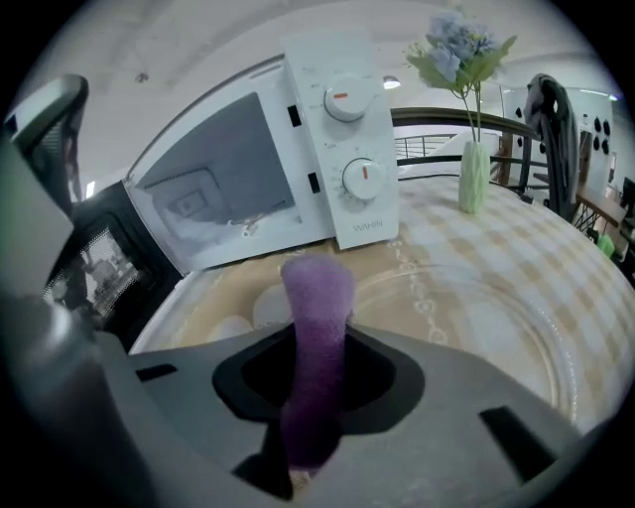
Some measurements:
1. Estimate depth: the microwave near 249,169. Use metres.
Its depth is about 0.358 m.
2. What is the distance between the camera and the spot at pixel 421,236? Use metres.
Roughly 0.189 m from the viewpoint.
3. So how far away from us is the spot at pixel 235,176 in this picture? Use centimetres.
Roughly 37.2 cm from the viewpoint.
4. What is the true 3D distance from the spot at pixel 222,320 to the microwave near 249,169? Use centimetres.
About 37.5 cm apart.
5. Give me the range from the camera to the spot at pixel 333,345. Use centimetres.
Depth: 8.5 cm.
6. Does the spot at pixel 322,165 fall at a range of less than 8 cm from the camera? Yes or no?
no
